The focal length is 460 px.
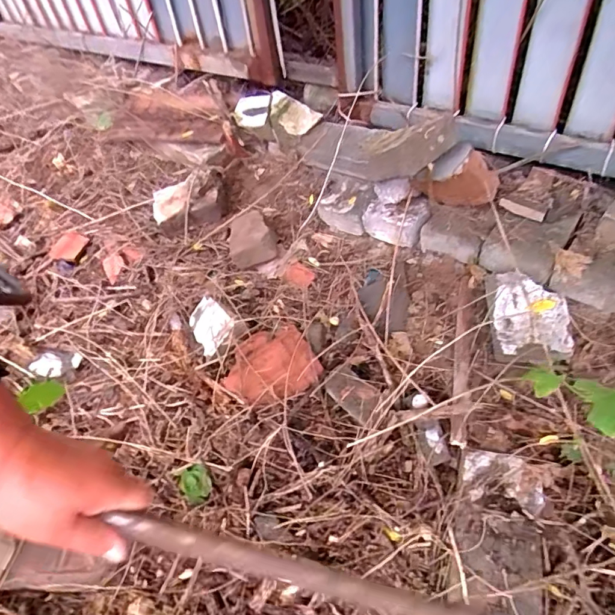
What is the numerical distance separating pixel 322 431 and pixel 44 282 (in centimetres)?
79.1

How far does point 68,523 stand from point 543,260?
73.0cm

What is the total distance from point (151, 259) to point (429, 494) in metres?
0.792

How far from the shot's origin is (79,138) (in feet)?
4.459

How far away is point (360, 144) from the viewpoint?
97.6cm

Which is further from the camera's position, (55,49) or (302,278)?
(55,49)

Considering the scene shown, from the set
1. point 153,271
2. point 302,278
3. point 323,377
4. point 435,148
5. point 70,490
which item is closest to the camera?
point 70,490

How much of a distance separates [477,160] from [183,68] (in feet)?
3.352

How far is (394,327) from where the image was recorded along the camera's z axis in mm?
873

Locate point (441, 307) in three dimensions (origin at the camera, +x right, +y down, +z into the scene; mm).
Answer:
(245, -1, 837)

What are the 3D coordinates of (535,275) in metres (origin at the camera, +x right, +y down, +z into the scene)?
(0.374, -0.052, 0.753)

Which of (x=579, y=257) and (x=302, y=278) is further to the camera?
(x=302, y=278)

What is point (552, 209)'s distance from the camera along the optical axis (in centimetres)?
79.3

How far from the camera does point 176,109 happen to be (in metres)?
1.280

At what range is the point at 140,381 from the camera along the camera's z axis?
0.910 metres

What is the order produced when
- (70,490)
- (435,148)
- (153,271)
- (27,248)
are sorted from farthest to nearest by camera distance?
1. (27,248)
2. (153,271)
3. (435,148)
4. (70,490)

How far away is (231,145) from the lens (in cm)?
118.2

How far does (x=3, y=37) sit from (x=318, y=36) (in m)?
1.508

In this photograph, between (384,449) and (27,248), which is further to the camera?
(27,248)

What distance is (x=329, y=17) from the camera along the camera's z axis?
130.3 centimetres

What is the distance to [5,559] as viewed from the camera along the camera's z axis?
64.5cm

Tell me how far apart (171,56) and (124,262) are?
0.714m

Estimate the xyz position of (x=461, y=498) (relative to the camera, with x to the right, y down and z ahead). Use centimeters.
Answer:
(22.2, 27.6, 66.4)
